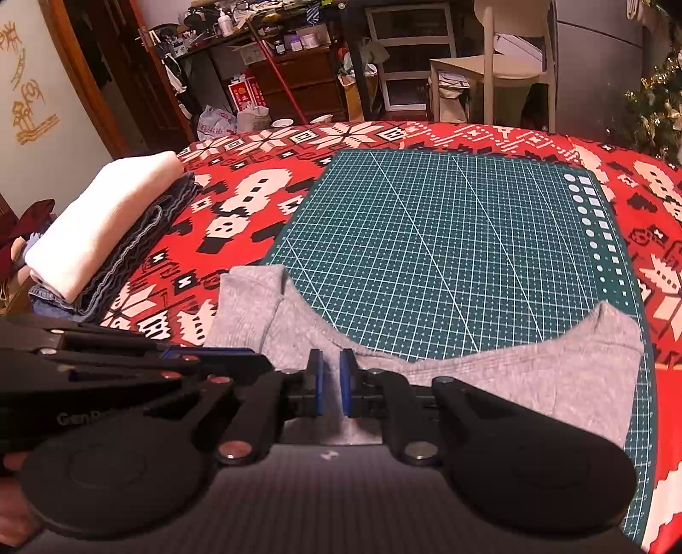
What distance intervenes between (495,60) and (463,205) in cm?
102.5

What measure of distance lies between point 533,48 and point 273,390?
1623 mm

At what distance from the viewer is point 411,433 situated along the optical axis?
5.9 centimetres

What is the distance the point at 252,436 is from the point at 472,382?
0.110m

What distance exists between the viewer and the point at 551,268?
182 mm

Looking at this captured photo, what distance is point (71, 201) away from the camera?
1.180m

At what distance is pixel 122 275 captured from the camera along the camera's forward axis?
0.922 feet

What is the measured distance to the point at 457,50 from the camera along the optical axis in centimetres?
125.6

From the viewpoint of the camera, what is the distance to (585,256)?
0.179 metres

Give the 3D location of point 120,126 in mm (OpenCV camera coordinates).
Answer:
(-1890, -1407, 2167)

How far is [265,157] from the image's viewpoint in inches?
15.53

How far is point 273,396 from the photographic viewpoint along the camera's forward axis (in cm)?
7.9

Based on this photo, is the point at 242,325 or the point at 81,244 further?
the point at 81,244

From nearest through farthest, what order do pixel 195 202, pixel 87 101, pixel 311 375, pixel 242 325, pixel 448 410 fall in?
pixel 448 410
pixel 311 375
pixel 242 325
pixel 195 202
pixel 87 101

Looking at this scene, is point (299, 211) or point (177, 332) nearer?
point (177, 332)

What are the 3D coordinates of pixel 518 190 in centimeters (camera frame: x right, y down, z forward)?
(17.2, -8.2, 24.2)

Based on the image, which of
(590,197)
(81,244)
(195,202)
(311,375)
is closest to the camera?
(311,375)

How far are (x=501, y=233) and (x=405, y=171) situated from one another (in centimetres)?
12.3

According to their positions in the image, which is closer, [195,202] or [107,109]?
[195,202]

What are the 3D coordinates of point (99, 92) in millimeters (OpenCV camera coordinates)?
(-1221, -1004, 1119)

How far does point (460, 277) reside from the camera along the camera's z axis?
0.198m

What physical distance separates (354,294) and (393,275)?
30mm

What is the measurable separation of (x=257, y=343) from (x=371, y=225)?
0.443 feet
